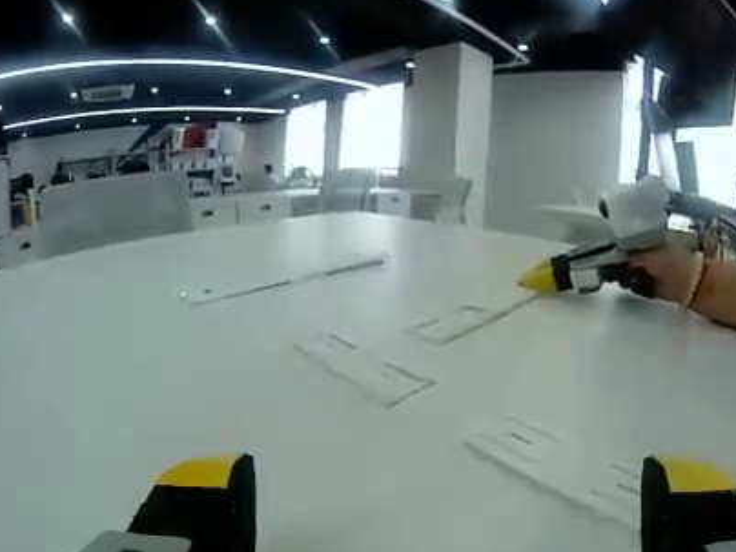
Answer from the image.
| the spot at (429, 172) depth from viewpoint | 419 cm |
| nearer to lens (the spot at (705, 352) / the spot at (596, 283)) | The spot at (705, 352) |
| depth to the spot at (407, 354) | 29 cm |
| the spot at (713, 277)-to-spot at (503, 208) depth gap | 428 cm |
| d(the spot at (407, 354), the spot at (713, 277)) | 35 cm |
